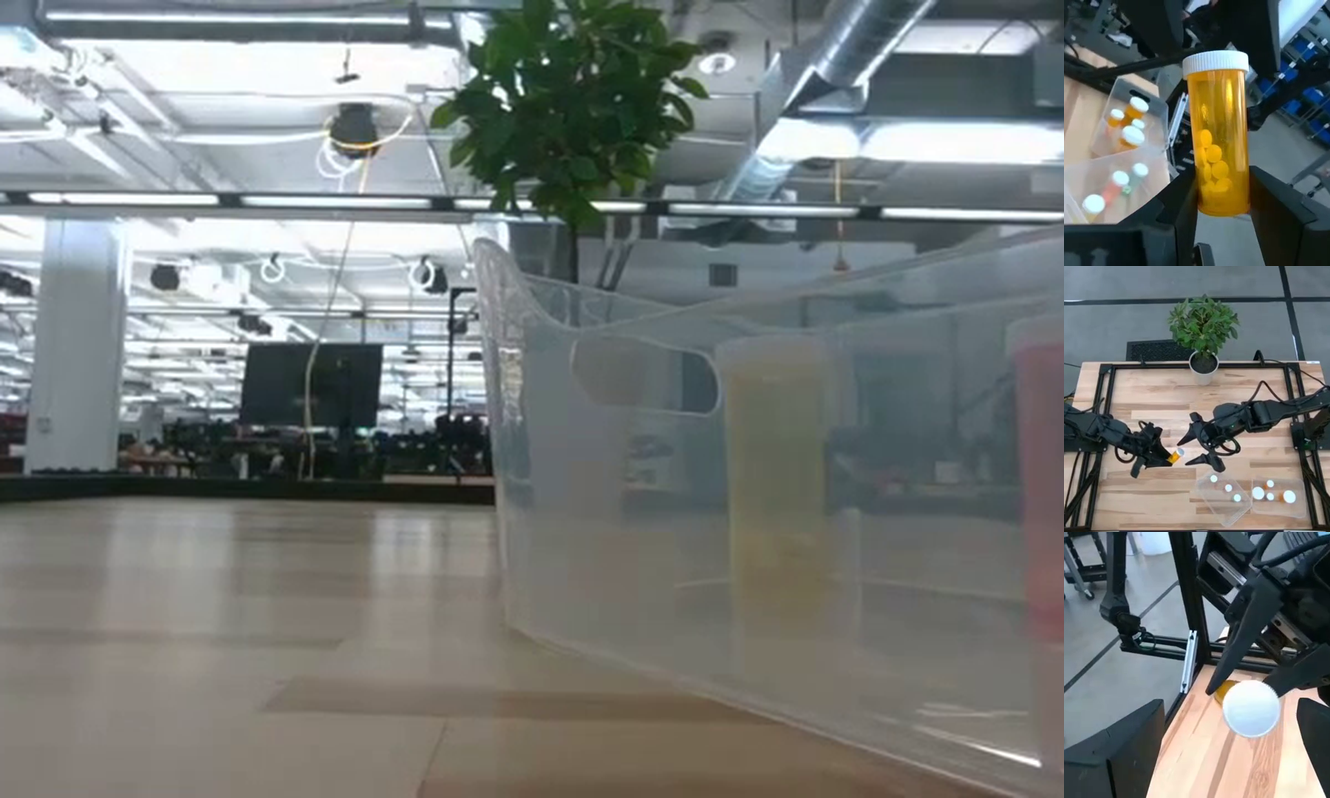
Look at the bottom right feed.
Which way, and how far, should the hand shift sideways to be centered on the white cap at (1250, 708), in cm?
Right by 1.1 centimetres
